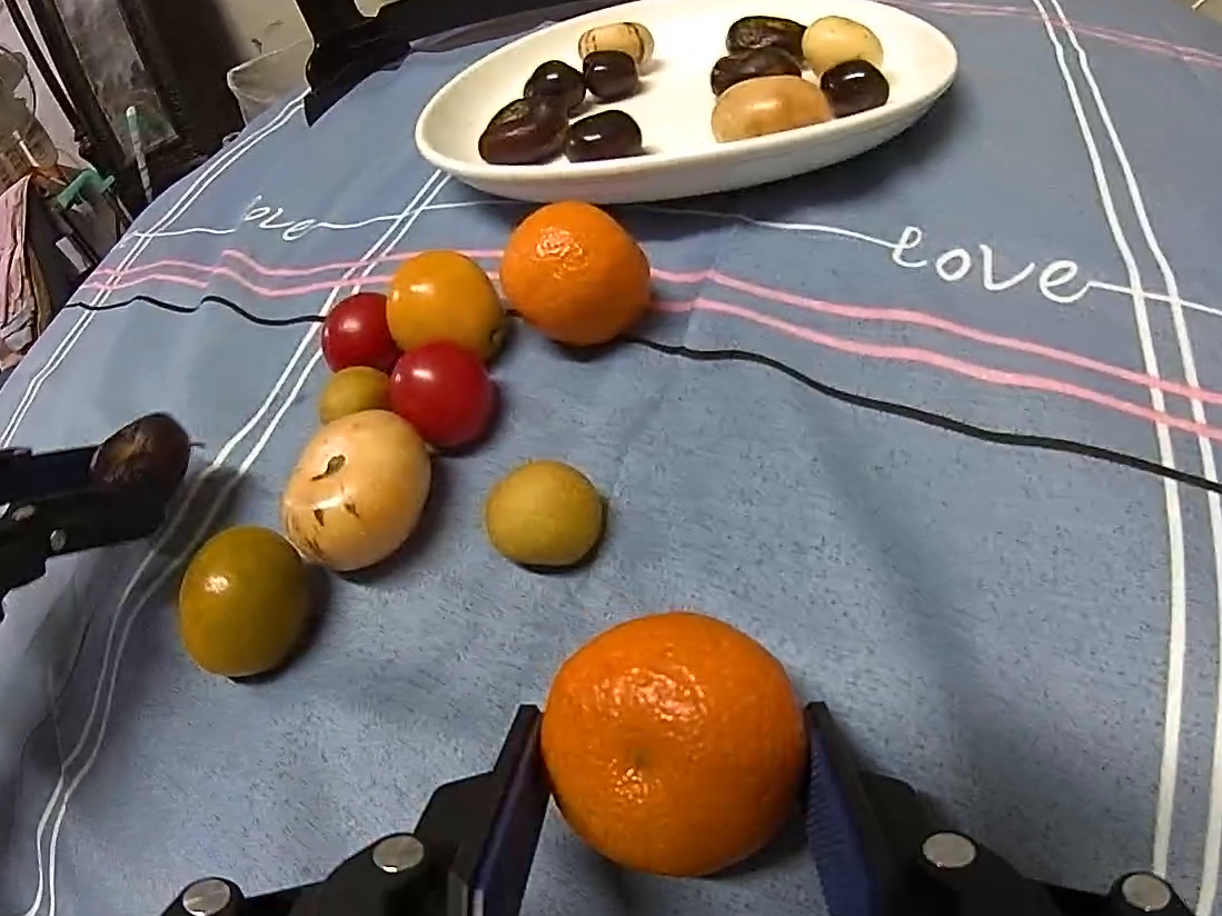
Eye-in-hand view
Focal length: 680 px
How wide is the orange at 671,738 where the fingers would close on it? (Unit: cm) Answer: 4 cm
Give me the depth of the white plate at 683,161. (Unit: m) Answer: 0.19 m
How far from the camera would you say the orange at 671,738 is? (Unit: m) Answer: 0.10 m
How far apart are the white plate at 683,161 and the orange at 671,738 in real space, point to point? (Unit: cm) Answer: 18 cm
